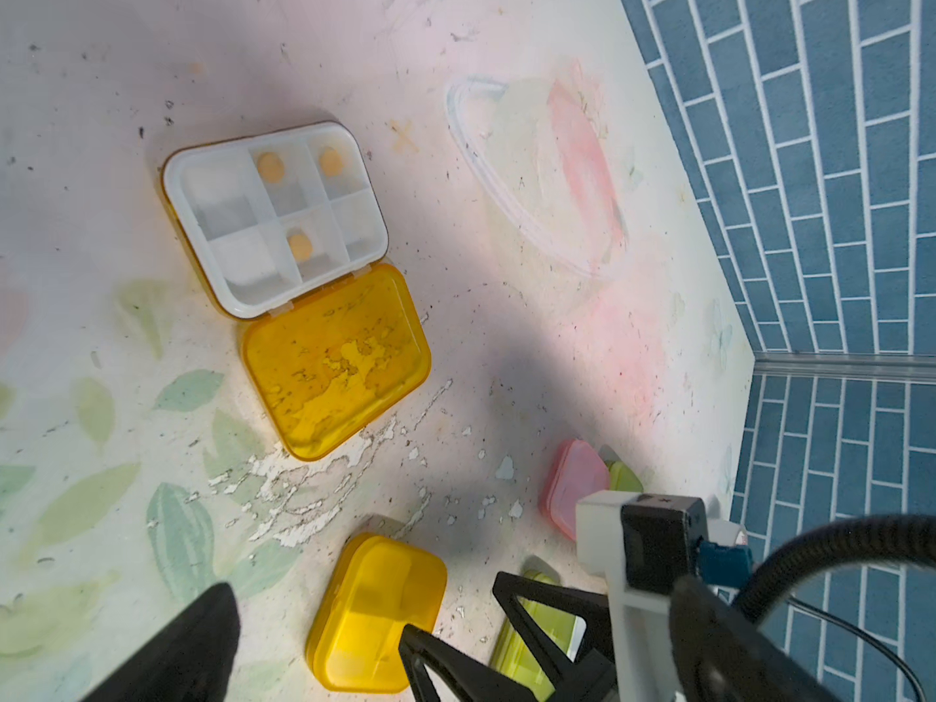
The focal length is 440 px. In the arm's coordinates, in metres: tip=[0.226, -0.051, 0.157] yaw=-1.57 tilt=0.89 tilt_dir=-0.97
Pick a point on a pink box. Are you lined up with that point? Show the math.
Pink box: pixel (579, 474)
Where the gripper would land if lowered vertically: (220, 454)
Offset right in the image ≈ 0.277 m
Offset up in the image ≈ -0.065 m
Image right, in the arm's axes = (cos(yaw), sin(yaw)) = (cos(-1.57), sin(-1.57)) = (0.001, -1.000)
Image up, in the arm's axes = (-sin(yaw), cos(yaw)) = (1.000, 0.001)
Move = offset right × image right + offset up × image up = 0.277 × (0.001, -1.000) + (-0.065) × (1.000, 0.001) = (-0.065, -0.277) m
Goal = tip + move = (0.226, -0.051) + (-0.065, -0.277) = (0.161, -0.328) m
Distance to move = √((-0.065)² + (-0.277)²) = 0.285 m
Lined up (within 0.02 m)? 0.285 ≥ 0.02, so no
